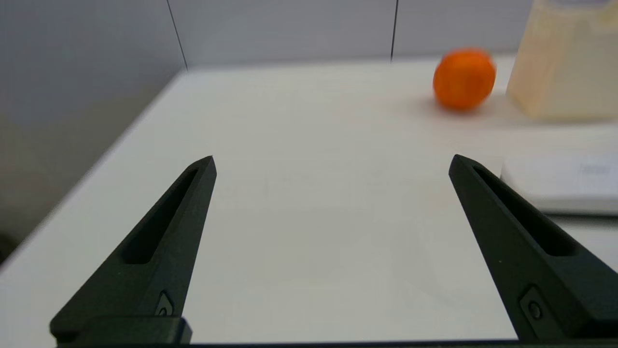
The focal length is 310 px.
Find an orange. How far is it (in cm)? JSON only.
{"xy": [464, 76], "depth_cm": 39.0}
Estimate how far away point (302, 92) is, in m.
0.485
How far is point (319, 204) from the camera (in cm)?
29.0
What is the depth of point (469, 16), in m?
0.562
